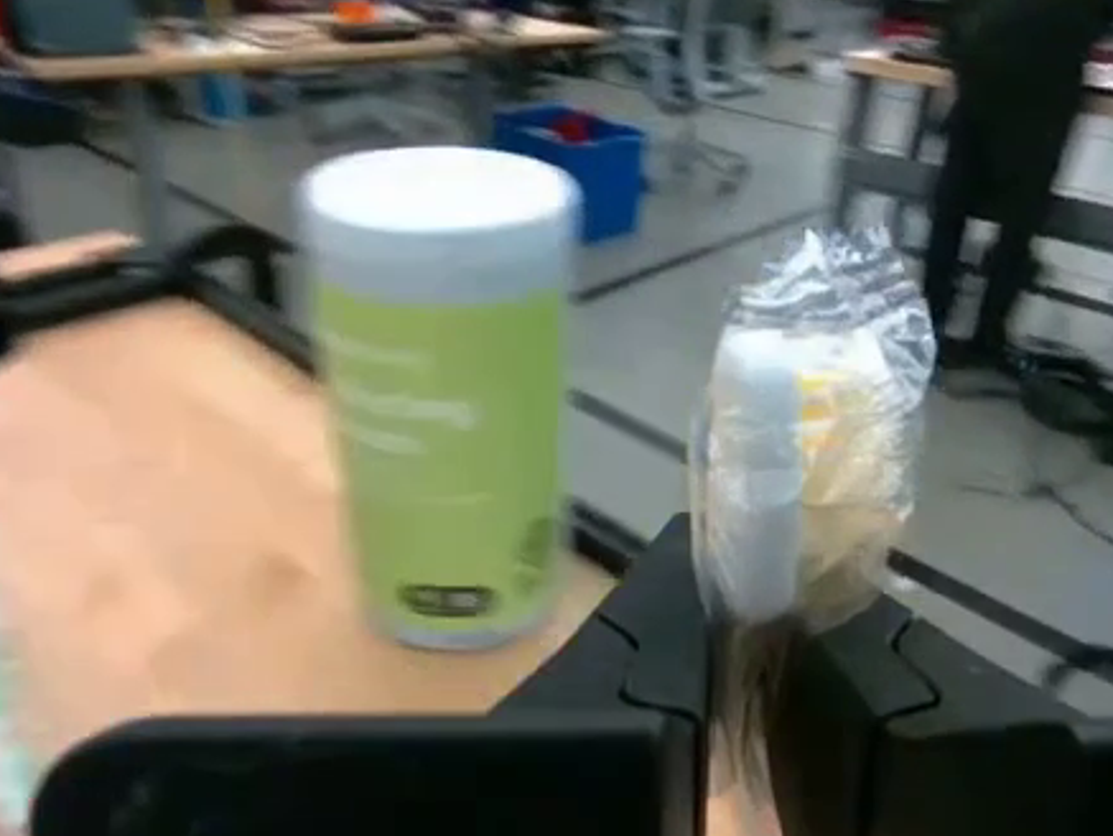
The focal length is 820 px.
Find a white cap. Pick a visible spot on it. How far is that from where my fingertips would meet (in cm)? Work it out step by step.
Where the fingertips would meet: at (723, 543), depth ≈ 10.9 cm
White cap: at (439, 225), depth ≈ 28.6 cm
Forward = object depth − fingertip depth = 28.6 − 10.9 = 17.7 cm
Right of the fingertips ≈ -8.2 cm
Down from the fingertips ≈ -8.1 cm
Total distance = √(forward² + right² + down²) = √(17.7² + (-8.2)² + (-8.1)²) = 21.1 cm
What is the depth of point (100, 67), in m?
1.872
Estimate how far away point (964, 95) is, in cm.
203.7
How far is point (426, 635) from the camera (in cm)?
38.2
